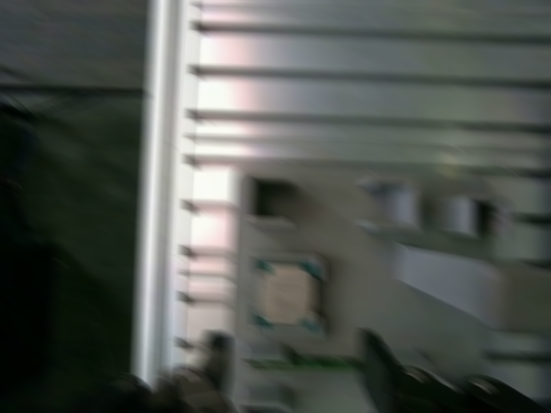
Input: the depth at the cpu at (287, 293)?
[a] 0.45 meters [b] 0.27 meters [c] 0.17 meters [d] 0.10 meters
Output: [b]
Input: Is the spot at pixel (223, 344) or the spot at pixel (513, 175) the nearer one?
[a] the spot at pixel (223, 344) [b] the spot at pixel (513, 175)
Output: [a]
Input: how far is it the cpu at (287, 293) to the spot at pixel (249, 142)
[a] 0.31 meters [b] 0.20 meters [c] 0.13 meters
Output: [c]
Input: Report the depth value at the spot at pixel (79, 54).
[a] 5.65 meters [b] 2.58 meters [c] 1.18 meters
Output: [c]
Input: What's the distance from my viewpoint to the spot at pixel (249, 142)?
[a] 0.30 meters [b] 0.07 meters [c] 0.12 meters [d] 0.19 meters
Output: [a]
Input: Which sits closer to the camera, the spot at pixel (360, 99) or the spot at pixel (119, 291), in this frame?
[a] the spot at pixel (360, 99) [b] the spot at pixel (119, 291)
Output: [a]
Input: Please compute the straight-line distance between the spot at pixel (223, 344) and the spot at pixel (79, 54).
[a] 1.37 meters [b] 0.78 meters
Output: [a]
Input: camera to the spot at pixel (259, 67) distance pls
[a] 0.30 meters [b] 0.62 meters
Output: [a]
